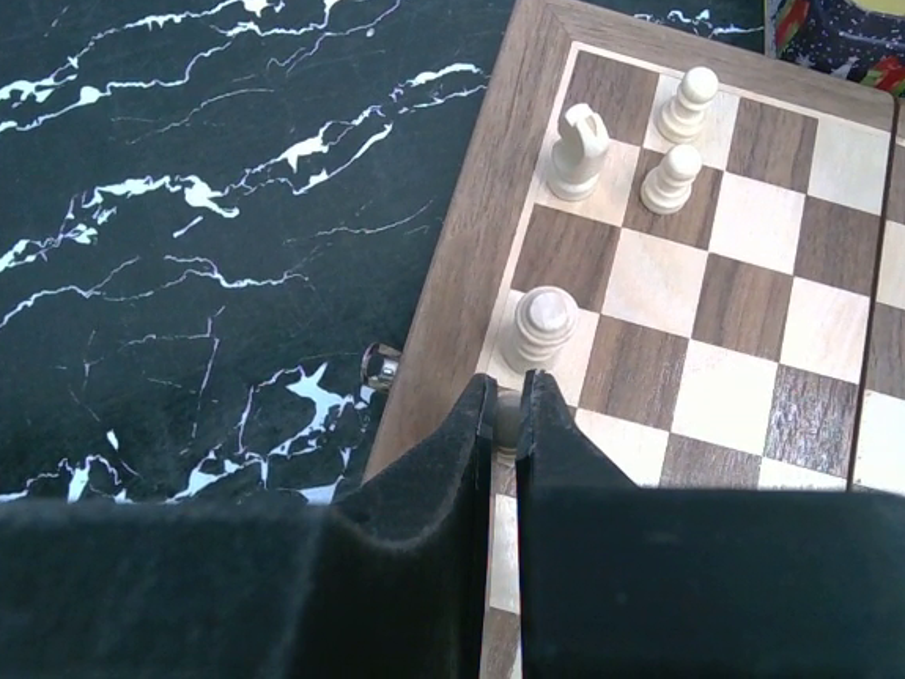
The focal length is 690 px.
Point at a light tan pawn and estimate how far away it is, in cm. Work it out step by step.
Position in the image: (543, 323)
Opposite edges: (512, 317), (564, 343)
Span in pixels = √((564 - 512)² + (343 - 317)²) = 58 px
Actual span ≈ 1.4 cm
Depth = focal length × actual span / span in pixels = 690 × 1.4 / 58 = 16.7 cm
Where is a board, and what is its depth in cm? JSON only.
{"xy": [812, 348], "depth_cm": 22.2}
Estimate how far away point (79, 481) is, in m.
0.21
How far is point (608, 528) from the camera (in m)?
0.03
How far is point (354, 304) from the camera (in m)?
0.23
